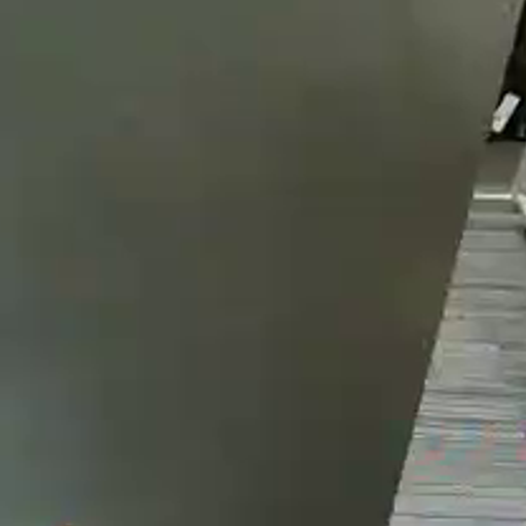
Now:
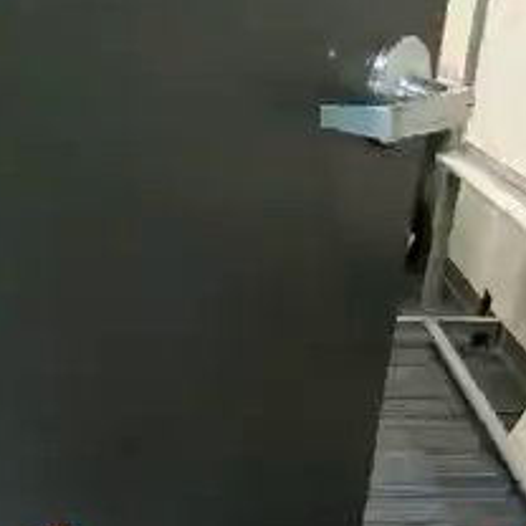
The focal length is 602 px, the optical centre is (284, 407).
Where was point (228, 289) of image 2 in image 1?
[258, 106]
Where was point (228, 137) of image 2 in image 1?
out of view
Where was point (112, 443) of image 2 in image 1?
[105, 301]
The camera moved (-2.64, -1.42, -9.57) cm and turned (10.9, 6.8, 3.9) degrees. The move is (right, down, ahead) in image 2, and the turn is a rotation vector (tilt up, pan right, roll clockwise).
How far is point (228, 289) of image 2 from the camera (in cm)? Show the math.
Match in image 1: (258, 106)
Lens distortion: small
Without the rotation = (258, 106) rotated by (-10.9, -6.8, -3.9) degrees = (174, 240)
Disparity in x = 174 - 228 = -54 px
Pixels from centre = 174 - 284 = -110 px
Depth = (focal length · move right - pixels from centre · move ahead) / disparity = (602 · (-2.64) - (-110) · (-9.57)) / (-54) = (-1589.28 - 1052.7) / (-54) = -2641.98 / (-54) = 48.9 cm
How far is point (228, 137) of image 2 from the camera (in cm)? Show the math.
Match in image 1: out of view, so can't triangulate
Estimated depth ≈ 42.9 cm
